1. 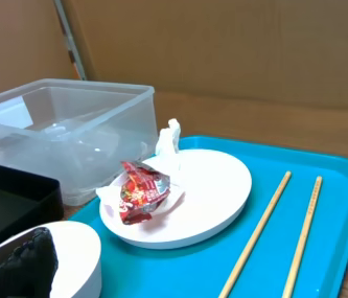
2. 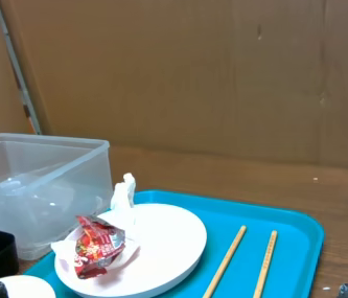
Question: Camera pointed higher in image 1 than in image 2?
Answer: no

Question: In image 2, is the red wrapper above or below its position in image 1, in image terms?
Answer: below

